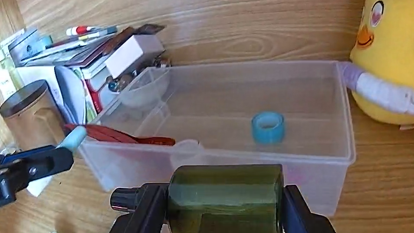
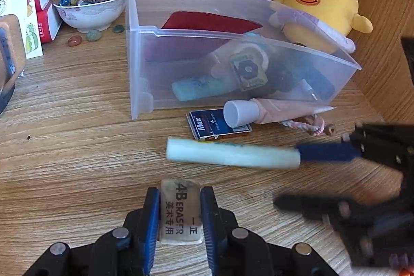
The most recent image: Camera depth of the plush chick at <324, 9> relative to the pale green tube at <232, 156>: farther.
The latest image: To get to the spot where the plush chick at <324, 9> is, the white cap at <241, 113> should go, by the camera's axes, 18.5 centimeters right, 19.2 centimeters up and 7.5 centimeters forward.
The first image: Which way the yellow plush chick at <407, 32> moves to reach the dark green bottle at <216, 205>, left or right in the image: left.
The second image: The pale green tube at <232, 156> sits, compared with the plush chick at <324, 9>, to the left in the photo.
